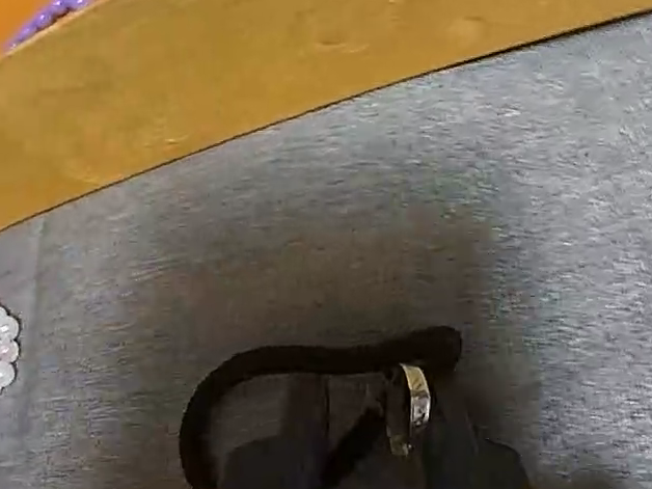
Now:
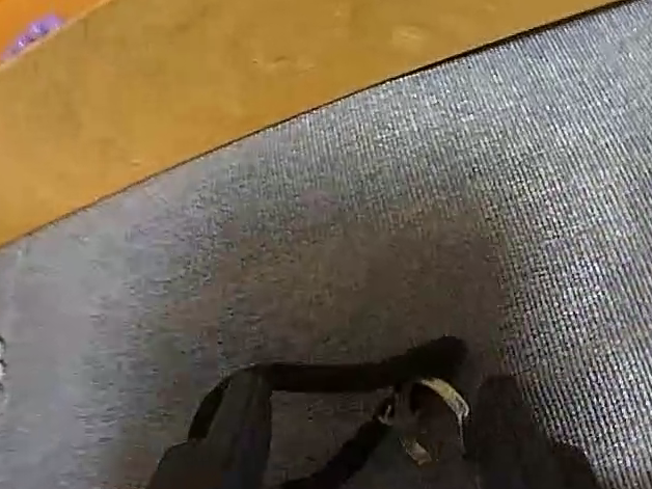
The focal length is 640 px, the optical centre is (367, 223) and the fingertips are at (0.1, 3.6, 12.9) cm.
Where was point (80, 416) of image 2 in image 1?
[103, 400]
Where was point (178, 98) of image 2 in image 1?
[216, 78]
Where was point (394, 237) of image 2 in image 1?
[439, 227]
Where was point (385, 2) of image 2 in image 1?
out of view
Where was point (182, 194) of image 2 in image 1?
[218, 176]
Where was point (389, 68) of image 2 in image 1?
[437, 58]
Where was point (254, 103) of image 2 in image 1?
[299, 86]
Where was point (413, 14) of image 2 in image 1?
[465, 6]
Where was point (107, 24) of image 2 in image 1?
[137, 2]
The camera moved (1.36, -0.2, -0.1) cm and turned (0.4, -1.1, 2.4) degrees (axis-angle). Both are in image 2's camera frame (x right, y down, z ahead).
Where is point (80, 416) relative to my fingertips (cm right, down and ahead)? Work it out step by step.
Same point in image 1: (103, 400)
Lens distortion: too large to triangulate
Estimated depth ≈ 15.8 cm
Right of the camera ≈ -7.9 cm
Down from the camera ≈ 5.3 cm
Offset = (right, down, depth) − fingertips = (-7.9, 5.3, 15.8) − (0.1, 3.6, 12.9) = (-8.0, 1.7, 2.9) cm
Would the fingertips close on that exact spot? no
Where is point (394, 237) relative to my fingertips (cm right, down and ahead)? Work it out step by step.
Same point in image 1: (439, 227)
Lens distortion: small
With the camera's turn undone = (439, 227) rotated by (-0.4, 1.1, -2.4) degrees = (452, 228)
Disparity in x = 452 − 394 = 58 px
Pixels from centre = 452 − 367 = 85 px
Depth = (focal length × move right − pixels from centre × move ahead) ÷ disparity = (640 × 1.36 − 85 × (-0.1)) ÷ 58 = (870.4 − (-8.5)) ÷ 58 = 878.9 ÷ 58 = 15.2 cm
Right of the camera = (x − centre x) × depth ÷ focal length = (394 − 367) × 15.2 ÷ 640 = 0.6 cm
Down from the camera = (y − centre y) × depth ÷ focal length = (237 − 223) × 15.2 ÷ 640 = 0.3 cm
Offset = (right, down, depth) − fingertips = (0.6, 0.3, 15.2) − (0.1, 3.6, 12.9) = (0.5, -3.3, 2.3) cm
Would the fingertips close on that exact spot? no
